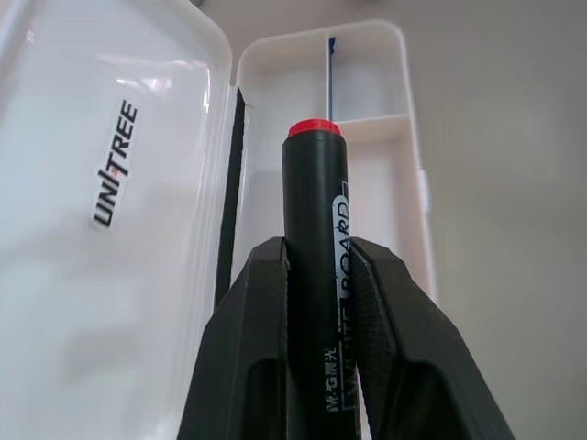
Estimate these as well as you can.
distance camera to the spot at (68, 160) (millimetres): 120
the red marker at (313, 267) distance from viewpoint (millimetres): 90
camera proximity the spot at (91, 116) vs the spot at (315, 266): spot at (315, 266)
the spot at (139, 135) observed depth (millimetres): 145
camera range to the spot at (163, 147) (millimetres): 153
